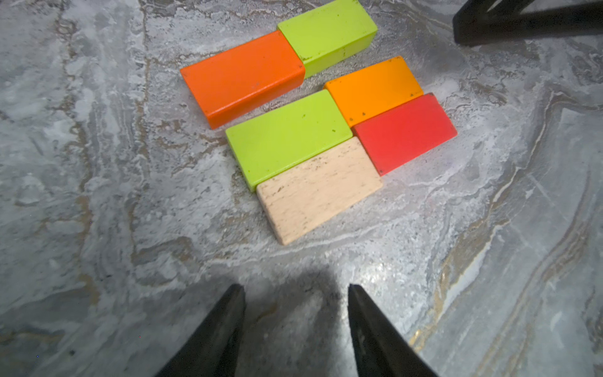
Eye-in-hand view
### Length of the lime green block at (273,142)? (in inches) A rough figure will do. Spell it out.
two inches

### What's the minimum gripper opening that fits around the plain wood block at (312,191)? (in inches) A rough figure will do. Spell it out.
one inch

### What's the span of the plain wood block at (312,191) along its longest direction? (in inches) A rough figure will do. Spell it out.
two inches

